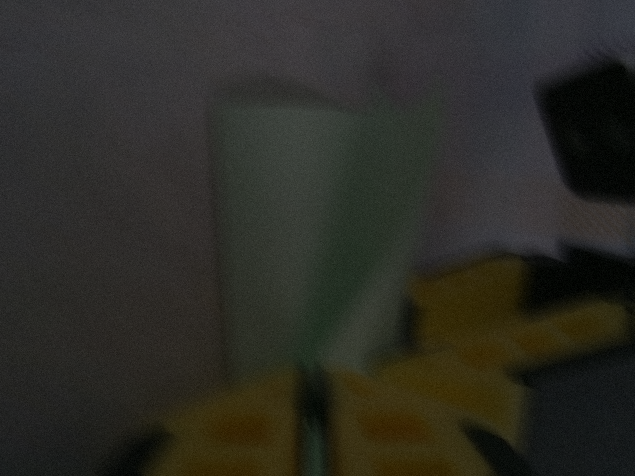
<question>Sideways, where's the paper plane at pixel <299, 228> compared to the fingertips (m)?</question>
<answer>Left: 0.004 m</answer>
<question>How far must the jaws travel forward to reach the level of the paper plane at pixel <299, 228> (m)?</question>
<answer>0.019 m</answer>
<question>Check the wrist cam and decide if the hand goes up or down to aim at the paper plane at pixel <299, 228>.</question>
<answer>Up</answer>
